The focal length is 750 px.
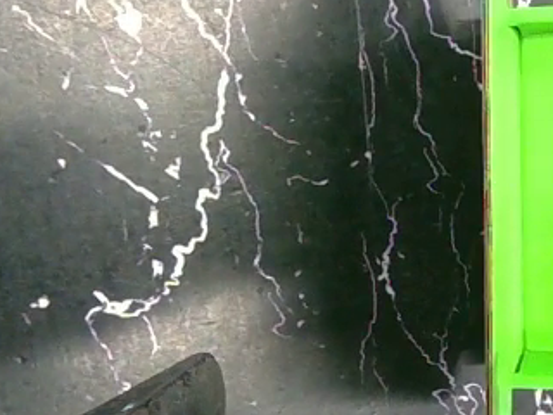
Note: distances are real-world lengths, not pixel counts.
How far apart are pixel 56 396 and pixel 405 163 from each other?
128mm

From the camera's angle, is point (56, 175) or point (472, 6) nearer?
point (56, 175)

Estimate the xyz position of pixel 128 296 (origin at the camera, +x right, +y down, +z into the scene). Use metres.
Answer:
(-0.042, 0.026, 0.231)

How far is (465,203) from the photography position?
25.9 cm

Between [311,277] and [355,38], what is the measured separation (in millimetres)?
77

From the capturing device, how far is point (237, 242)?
0.781 feet

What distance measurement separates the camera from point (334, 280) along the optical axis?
0.25 meters

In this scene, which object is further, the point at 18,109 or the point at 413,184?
the point at 413,184

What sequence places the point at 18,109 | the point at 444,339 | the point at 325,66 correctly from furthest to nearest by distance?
the point at 444,339 → the point at 325,66 → the point at 18,109

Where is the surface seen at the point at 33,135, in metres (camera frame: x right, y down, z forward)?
(-0.063, -0.018, 0.220)

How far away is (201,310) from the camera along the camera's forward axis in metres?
0.24

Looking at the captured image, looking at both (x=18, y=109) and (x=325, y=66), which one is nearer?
(x=18, y=109)

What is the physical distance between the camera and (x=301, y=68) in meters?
0.24

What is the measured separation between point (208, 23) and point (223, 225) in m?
0.06

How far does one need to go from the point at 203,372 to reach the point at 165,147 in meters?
0.11

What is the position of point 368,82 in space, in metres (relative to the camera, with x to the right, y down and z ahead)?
(0.030, -0.040, 0.244)

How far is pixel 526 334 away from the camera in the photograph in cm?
24.6

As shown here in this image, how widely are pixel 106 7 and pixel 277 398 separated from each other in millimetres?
127

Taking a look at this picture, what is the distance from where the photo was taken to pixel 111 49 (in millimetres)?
223

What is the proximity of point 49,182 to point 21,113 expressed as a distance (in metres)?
0.02

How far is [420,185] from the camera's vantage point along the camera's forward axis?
9.96 inches

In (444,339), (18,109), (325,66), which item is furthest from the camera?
(444,339)

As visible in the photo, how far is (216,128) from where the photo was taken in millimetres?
232
